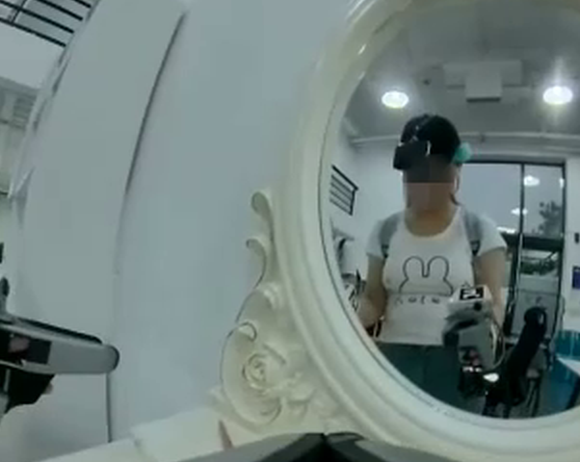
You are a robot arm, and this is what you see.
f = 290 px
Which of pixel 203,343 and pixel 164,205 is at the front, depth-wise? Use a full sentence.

Checking pixel 203,343 against pixel 164,205, the one with less depth is pixel 203,343.

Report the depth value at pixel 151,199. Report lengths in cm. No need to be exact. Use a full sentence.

Seen from the camera, pixel 151,199 lies at a depth of 69 cm.

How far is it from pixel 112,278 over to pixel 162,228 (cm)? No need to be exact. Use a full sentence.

The Euclidean distance from pixel 112,278 to pixel 162,228 measures 26 cm.

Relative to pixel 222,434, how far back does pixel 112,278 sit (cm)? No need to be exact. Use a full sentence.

The camera's distance to pixel 112,278 is greater than its distance to pixel 222,434 by 42 cm.

